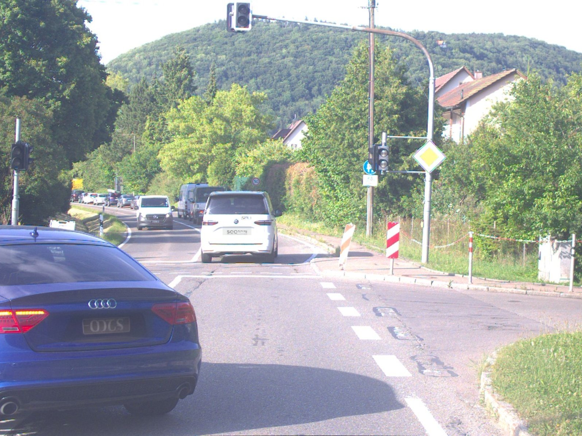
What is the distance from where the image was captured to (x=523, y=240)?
28876mm

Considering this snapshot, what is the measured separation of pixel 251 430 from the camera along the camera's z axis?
28.1 feet

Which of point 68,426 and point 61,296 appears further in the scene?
point 68,426

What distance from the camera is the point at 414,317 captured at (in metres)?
17.6

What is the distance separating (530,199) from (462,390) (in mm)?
17385

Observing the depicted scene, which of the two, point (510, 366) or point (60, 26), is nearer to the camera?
point (510, 366)

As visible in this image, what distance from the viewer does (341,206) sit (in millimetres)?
58921

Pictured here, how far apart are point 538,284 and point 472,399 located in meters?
16.6

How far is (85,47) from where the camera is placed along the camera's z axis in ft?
231

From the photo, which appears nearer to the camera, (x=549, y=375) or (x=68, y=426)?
(x=68, y=426)

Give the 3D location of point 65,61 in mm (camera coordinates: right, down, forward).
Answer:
(-12590, -8671, 69670)

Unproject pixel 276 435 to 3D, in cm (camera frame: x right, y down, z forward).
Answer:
(-10, 145, 836)

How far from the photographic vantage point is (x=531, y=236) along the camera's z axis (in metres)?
28.7

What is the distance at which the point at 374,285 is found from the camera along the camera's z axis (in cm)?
2436

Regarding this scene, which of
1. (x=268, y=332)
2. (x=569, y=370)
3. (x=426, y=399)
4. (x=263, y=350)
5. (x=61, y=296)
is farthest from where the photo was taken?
(x=268, y=332)

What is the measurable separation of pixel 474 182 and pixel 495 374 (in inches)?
1437

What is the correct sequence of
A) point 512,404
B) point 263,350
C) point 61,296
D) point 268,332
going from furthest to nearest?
point 268,332 > point 263,350 > point 512,404 > point 61,296

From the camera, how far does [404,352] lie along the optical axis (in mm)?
13152

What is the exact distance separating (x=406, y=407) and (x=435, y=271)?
59.8 feet

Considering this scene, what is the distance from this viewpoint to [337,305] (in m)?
19.3

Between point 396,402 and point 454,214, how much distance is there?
3408 cm

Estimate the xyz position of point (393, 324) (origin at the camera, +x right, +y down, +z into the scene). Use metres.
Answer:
(1.35, 1.39, 16.34)

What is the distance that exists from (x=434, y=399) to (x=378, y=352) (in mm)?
3094
